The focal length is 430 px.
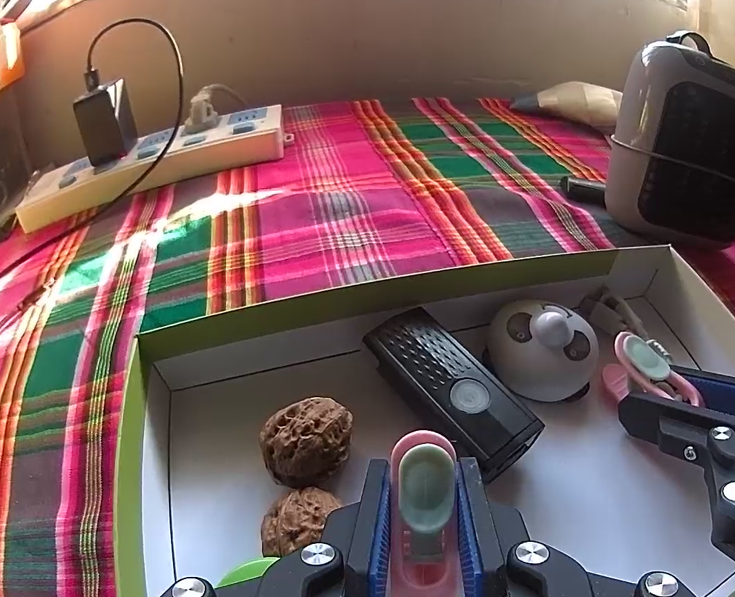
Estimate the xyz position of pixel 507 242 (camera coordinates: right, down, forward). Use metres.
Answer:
(0.078, -0.033, 0.231)

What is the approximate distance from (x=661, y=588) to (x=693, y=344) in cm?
15.6

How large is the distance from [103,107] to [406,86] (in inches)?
13.67

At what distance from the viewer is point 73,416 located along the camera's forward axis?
0.156 m

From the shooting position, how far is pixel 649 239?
0.770ft

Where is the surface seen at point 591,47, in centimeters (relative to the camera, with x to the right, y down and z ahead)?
(28.6, -36.0, 45.2)

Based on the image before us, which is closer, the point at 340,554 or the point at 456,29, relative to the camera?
the point at 340,554

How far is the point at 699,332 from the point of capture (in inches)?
6.15

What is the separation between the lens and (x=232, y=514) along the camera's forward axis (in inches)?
4.87

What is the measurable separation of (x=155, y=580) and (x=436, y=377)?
0.365ft

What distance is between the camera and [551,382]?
14.5 cm

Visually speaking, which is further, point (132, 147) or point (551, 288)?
point (132, 147)

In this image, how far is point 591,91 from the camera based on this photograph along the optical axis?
1.230 ft

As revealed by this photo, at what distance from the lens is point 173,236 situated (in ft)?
0.818

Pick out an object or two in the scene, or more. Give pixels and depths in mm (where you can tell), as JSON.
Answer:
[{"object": "round white panda gadget", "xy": [541, 349], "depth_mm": 147}, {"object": "green lid", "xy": [245, 573]}, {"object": "plaid cloth", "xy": [318, 218], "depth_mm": 249}]

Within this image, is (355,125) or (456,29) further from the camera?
(456,29)

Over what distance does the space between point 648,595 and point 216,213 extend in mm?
281

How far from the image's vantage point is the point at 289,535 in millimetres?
97
